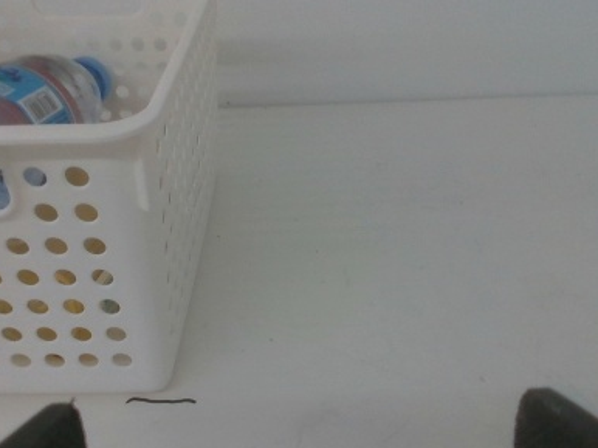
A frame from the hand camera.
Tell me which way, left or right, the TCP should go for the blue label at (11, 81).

Left.

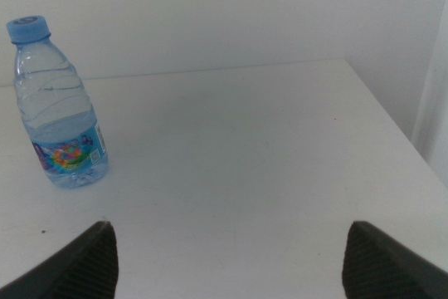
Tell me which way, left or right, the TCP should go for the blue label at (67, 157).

Left.

